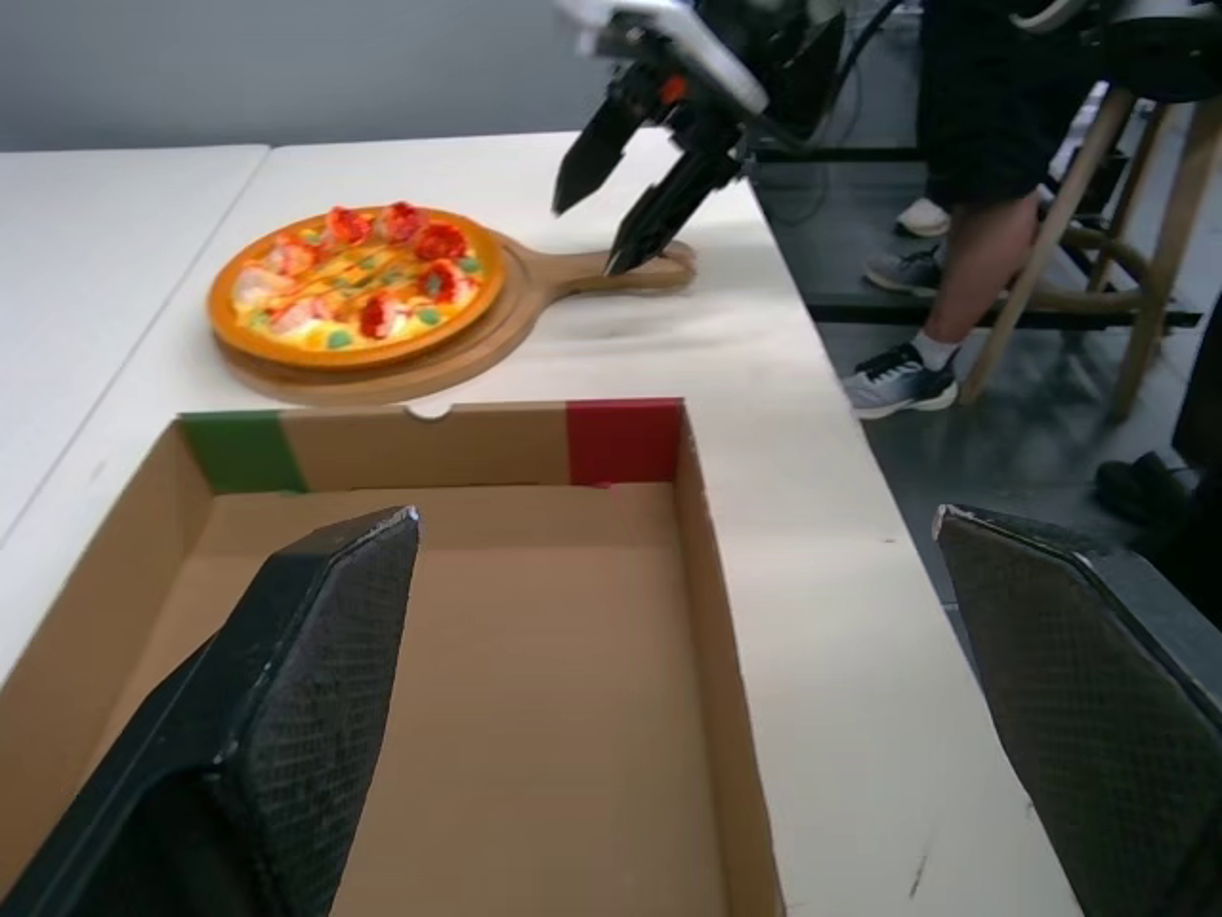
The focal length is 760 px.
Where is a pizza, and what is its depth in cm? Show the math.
Pixel: (350, 287)
Opposite edges: (215, 294), (501, 276)
Span in pixels = sqrt((501 - 215)^2 + (294 - 276)^2) = 287 px
Real span: about 15.5 cm
Distance from the camera = focal length * real span / span in pixels = 760 * 15.5 / 287 = 41.0 cm
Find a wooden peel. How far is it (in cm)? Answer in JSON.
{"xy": [541, 277], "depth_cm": 46.0}
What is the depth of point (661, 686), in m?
0.269
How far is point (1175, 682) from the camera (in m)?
0.061
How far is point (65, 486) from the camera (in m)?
0.348
